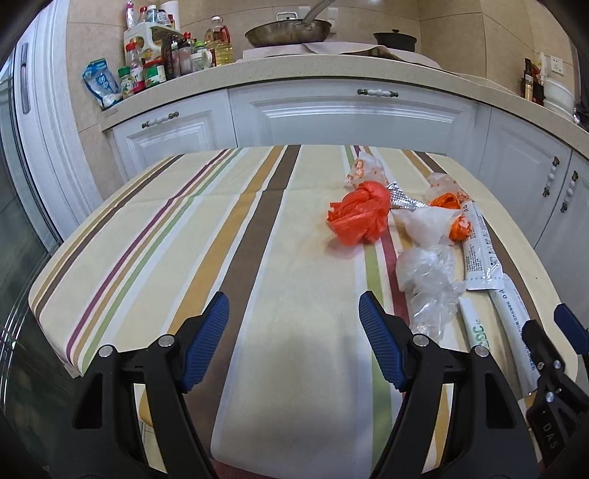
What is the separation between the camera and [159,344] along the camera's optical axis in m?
0.068

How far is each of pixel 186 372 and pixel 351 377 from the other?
0.347ft

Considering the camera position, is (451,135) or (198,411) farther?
(451,135)

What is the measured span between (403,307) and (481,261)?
3.84 inches

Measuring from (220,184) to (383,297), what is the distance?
0.977ft

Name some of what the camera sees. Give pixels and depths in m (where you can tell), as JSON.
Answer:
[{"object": "smaller orange wad", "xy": [446, 200], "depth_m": 0.212}, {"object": "red-orange plastic bag", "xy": [358, 213], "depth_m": 0.186}, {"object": "crumpled clear plastic bag", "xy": [427, 280]}]

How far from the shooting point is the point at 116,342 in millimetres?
140

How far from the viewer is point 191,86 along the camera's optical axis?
0.435 meters

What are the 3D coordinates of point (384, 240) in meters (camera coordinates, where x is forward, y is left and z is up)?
(0.220, -0.092, -0.002)

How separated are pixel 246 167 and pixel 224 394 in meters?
0.367

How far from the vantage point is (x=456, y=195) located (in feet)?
0.733

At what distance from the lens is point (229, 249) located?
22.8 centimetres

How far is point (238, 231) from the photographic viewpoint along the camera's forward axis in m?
0.250

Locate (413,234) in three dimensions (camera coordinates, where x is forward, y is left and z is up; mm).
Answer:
(205, -117, 3)

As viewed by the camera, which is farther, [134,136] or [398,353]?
[134,136]

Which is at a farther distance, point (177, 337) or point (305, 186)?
point (305, 186)

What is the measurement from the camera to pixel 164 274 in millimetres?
205

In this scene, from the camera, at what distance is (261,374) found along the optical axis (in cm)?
13.0
